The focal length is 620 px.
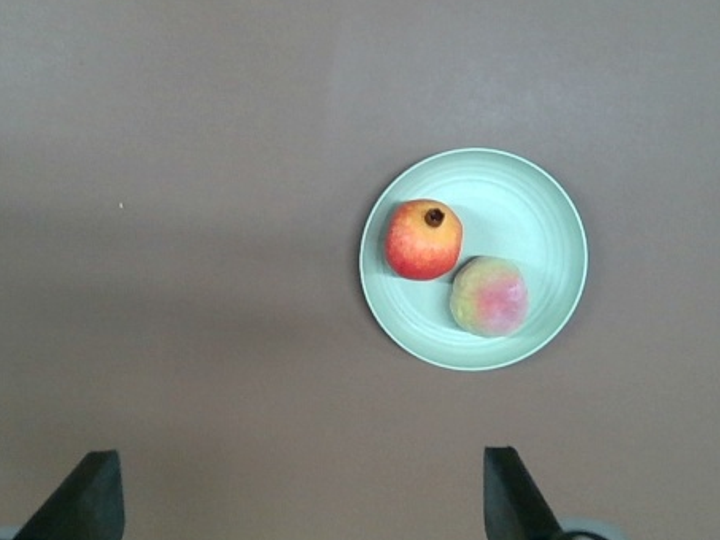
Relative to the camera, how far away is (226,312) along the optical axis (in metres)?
0.658

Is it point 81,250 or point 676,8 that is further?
point 81,250

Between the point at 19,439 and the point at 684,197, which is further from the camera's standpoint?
the point at 19,439

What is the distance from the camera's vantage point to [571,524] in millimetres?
687

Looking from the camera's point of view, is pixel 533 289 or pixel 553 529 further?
pixel 533 289

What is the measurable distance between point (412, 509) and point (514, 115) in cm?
43.6

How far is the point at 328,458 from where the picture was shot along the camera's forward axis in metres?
0.683

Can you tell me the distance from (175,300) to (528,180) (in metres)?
0.388

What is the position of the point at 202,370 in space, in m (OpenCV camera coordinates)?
(-0.171, 0.109, 0.670)

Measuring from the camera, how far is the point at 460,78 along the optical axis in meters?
0.609

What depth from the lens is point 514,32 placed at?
23.59 inches

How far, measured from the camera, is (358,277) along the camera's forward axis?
0.647 m

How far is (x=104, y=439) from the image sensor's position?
0.687 m

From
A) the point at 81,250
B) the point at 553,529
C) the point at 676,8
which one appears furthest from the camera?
the point at 81,250

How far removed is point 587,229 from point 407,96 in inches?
8.99

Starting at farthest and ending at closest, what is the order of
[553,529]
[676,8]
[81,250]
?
[81,250] > [676,8] > [553,529]

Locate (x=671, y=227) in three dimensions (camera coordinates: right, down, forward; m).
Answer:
(0.316, -0.043, 0.628)

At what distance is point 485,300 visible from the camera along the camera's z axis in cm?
57.9

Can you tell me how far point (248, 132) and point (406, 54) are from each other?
0.178 m

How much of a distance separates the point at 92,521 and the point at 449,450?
0.582 m

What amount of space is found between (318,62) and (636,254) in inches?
14.91

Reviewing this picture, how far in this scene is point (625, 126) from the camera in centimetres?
61.2

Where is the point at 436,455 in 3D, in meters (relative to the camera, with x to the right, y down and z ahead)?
(0.082, 0.199, 0.678)
